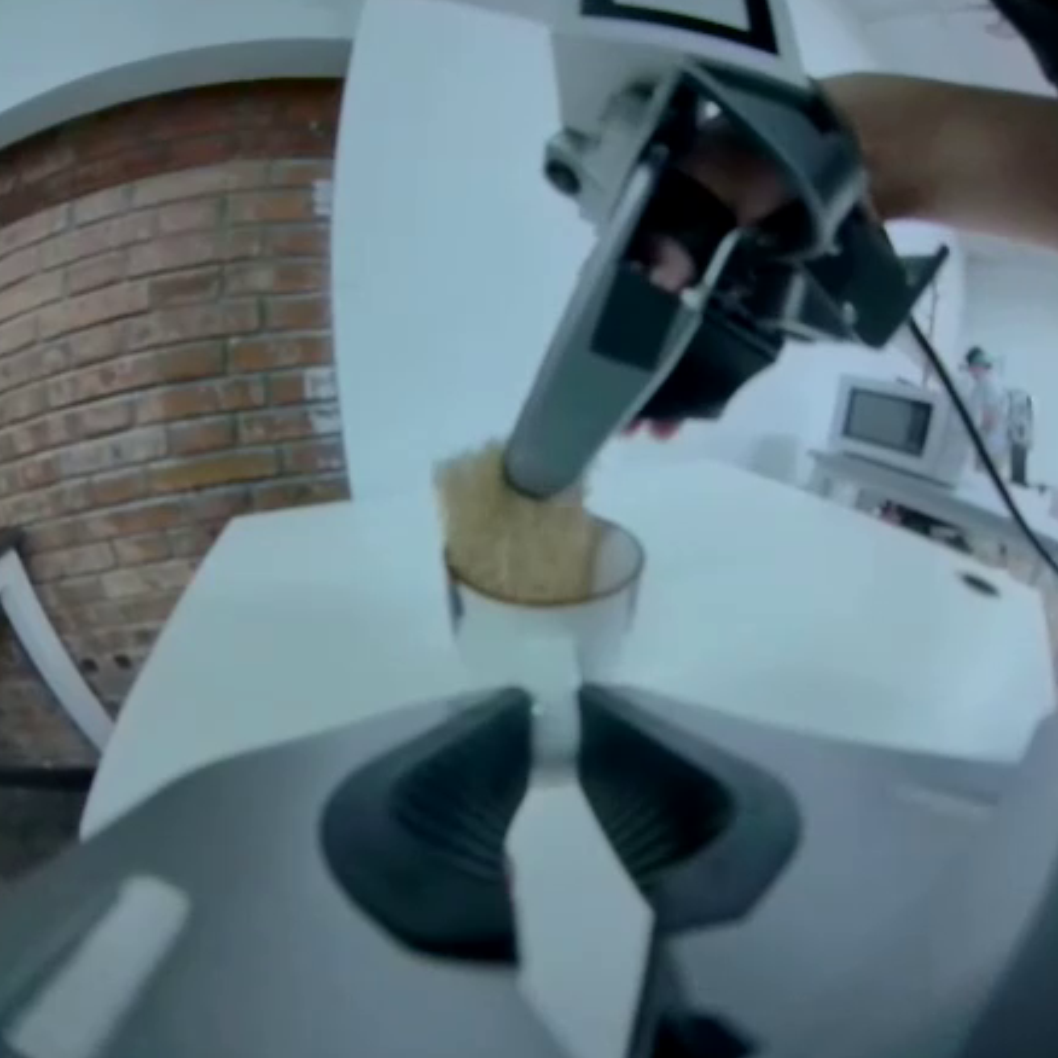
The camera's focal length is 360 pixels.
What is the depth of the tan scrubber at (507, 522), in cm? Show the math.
Physical size ≈ 5.6 cm
Endpoints: (443, 522), (597, 522)
Apparent size = 597 - 443 = 154 px
Depth = focal length × physical size / apparent size = 360 × 5.6 / 154 = 13.1 cm
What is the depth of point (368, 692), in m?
0.17
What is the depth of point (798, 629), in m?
0.22
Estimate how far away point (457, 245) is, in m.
0.38
